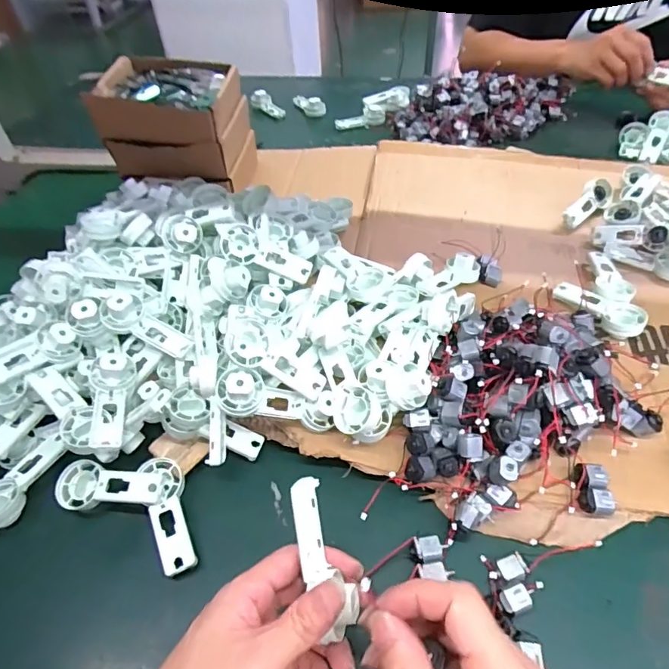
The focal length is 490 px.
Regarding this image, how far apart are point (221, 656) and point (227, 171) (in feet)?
1.910

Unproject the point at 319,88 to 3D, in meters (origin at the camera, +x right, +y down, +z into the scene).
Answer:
(-0.031, -0.512, 1.013)

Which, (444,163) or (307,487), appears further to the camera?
(444,163)

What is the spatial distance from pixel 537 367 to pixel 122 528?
0.359 meters

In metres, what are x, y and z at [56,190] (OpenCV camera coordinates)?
(-0.580, -0.301, 1.015)

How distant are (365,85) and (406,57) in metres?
1.554

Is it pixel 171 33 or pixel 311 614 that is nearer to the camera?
pixel 311 614

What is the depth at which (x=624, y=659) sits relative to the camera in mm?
332

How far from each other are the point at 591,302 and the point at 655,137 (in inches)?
16.62

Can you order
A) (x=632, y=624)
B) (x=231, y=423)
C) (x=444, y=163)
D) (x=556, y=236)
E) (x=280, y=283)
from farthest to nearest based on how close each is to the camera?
(x=444, y=163)
(x=556, y=236)
(x=280, y=283)
(x=231, y=423)
(x=632, y=624)

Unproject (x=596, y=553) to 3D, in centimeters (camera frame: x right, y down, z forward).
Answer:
(20.0, 16.8, 37.4)

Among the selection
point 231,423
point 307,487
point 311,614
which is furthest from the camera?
point 231,423

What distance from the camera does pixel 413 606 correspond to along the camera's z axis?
0.236m

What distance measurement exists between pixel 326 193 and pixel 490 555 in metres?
0.506

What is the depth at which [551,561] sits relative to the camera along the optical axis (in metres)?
0.369

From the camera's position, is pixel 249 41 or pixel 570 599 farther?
pixel 249 41

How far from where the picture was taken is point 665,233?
58.5cm

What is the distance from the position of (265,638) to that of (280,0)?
1.749 m

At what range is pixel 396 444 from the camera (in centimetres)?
42.2

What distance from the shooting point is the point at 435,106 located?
0.843 metres

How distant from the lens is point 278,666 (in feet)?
0.836

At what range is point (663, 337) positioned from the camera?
0.502 m

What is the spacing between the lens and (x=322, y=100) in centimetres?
96.0
